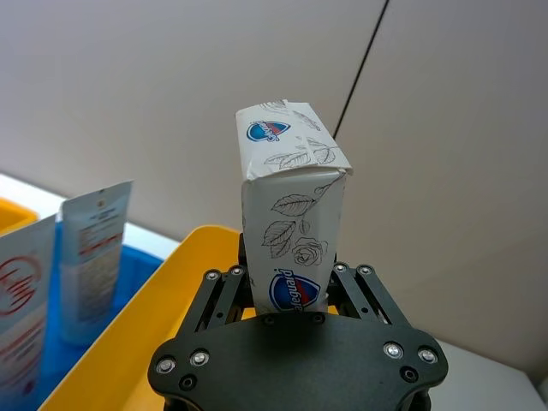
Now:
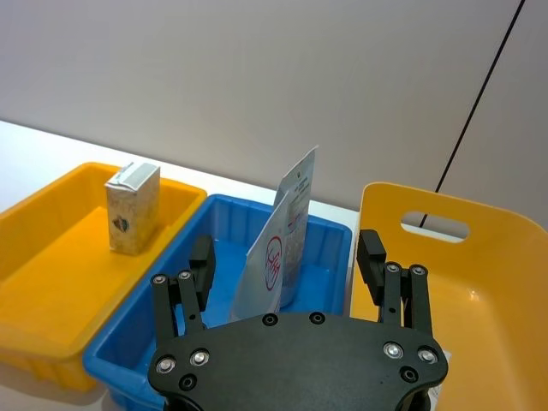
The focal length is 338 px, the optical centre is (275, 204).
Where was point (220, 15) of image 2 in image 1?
[101, 46]
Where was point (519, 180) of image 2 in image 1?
[362, 240]
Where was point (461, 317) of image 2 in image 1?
hidden
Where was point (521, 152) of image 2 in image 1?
[362, 215]
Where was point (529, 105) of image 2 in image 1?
[366, 174]
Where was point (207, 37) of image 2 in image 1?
[88, 63]
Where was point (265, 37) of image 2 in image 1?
[142, 73]
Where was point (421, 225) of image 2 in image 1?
hidden
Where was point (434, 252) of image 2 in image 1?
hidden
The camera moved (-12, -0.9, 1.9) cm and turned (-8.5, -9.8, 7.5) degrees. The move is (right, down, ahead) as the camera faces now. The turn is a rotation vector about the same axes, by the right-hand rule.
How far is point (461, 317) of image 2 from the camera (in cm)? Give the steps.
In image 1: hidden, so can't triangulate
Estimated depth: about 38.8 cm
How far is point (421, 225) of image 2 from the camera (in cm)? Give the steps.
In image 1: hidden, so can't triangulate
Estimated depth: about 53.1 cm
